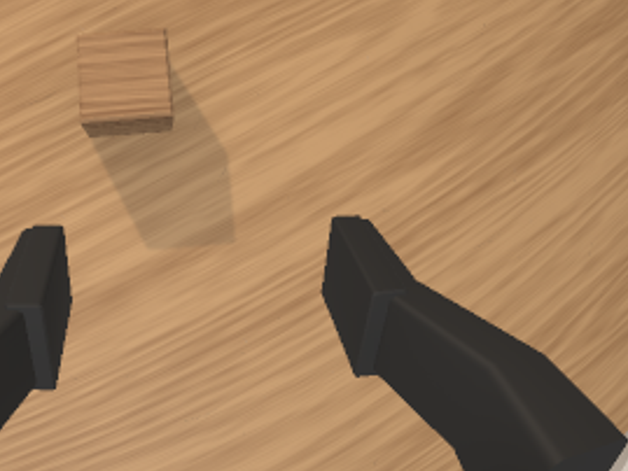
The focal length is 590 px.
> Relative to the camera, is the block at (x=124, y=82) nearer than the surface at (x=349, y=451)?
yep
> So how far is the surface at (x=470, y=227) from the block at (x=124, y=82)? Give it in cm.
about 18.8 centimeters
> From where this photo was taken, how far away is the surface at (x=33, y=183)? Give it in cm.
about 24.4 centimeters
